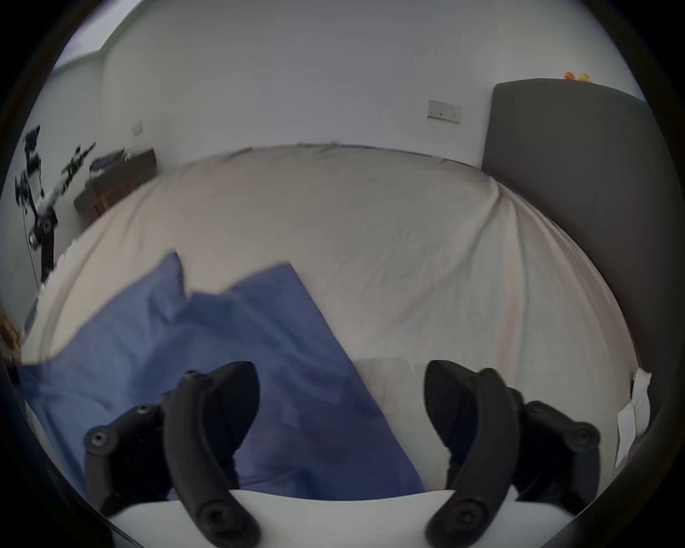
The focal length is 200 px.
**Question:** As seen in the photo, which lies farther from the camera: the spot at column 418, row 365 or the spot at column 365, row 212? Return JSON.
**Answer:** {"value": "spot at column 365, row 212"}

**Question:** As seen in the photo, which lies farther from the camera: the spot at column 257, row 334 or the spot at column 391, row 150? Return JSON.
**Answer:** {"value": "spot at column 391, row 150"}

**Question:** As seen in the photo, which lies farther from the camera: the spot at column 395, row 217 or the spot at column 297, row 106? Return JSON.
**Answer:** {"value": "spot at column 297, row 106"}

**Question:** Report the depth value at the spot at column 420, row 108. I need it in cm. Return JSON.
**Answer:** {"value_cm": 71.9}

